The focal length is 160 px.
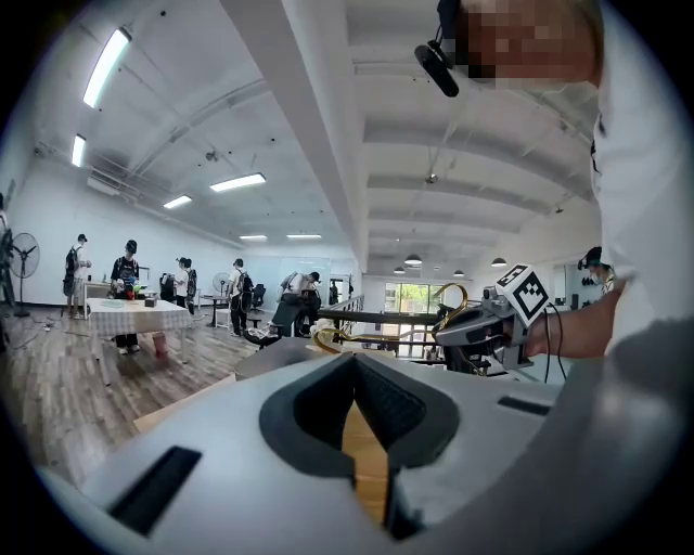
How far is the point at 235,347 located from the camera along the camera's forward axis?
2.475 meters

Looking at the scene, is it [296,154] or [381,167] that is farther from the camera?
[381,167]

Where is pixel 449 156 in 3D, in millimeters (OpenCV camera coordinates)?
(1874, -2208, 2366)

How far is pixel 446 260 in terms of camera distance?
5.863 meters

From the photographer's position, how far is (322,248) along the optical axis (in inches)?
224.72

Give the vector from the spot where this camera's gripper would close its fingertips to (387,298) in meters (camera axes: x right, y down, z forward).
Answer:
(1.339, 0.769, 5.428)

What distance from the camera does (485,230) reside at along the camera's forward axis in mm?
4853

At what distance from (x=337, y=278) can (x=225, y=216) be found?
15.747 feet

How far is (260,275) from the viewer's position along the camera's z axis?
560.3 cm

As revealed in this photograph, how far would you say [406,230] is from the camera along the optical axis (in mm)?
5605

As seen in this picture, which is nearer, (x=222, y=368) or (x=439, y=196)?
(x=222, y=368)

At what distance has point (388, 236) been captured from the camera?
5.854 m

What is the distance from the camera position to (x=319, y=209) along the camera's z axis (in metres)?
4.901

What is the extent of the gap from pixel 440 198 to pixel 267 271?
237.96 inches

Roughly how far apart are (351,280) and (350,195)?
372.5 cm

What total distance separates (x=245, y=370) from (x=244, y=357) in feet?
8.330

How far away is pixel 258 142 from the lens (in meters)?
2.260

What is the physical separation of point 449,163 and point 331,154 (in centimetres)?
291.4

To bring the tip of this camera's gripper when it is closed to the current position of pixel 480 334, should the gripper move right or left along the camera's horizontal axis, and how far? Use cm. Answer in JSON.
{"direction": "right", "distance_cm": 18.4}

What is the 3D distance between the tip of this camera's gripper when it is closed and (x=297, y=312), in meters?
2.541

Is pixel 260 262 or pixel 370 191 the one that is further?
pixel 260 262

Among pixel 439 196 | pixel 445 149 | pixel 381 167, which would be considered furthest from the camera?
pixel 439 196

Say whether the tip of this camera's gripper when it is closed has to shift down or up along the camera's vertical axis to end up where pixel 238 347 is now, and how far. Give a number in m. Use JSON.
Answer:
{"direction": "down", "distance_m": 1.259}

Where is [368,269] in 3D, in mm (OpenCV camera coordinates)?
(706, -203, 5901)

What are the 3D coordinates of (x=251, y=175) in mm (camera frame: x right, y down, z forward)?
(-1540, -1580, 2121)

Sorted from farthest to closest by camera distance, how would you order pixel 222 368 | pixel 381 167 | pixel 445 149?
pixel 381 167
pixel 445 149
pixel 222 368

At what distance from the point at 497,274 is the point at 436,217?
384.0cm
